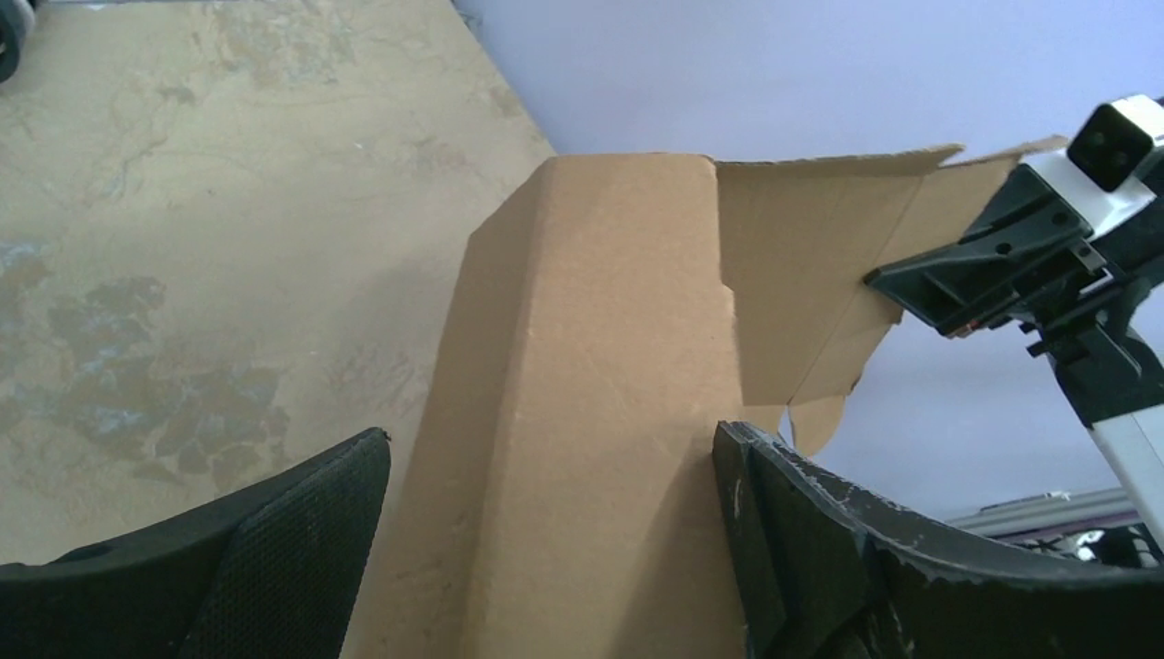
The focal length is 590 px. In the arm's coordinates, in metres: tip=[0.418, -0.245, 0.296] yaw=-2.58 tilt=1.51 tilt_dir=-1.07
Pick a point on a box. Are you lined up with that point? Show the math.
Box: pixel (665, 309)
Spot straight below the gripper: (549, 436)
Gap right in the image ≈ 0.024 m
Gap up in the image ≈ 0.042 m
Image right, in the arm's axes = (cos(yaw), sin(yaw)) = (cos(-2.58), sin(-2.58)) = (-0.846, -0.533)
Image up, in the arm's axes = (-sin(yaw), cos(yaw)) = (0.533, -0.846)
Move = gap right × image right + gap up × image up = 0.024 × (-0.846, -0.533) + 0.042 × (0.533, -0.846) = (0.002, -0.048) m
New position = tip + move = (0.418, -0.245) + (0.002, -0.048) = (0.420, -0.293) m
Length of the move = √(0.002² + (-0.048)²) = 0.048 m
Lined up (within 0.02 m)? 0.048 ≥ 0.02, so no
